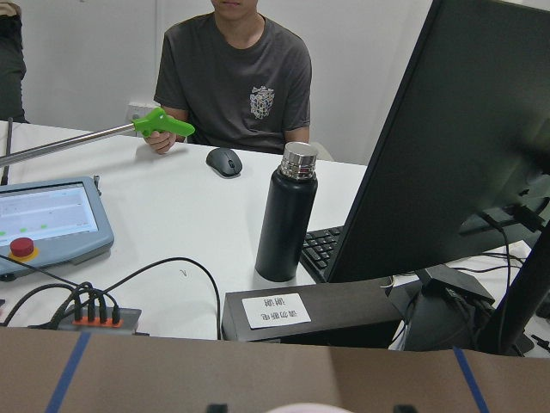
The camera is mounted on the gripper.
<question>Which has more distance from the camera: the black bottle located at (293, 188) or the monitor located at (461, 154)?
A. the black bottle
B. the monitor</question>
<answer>A</answer>
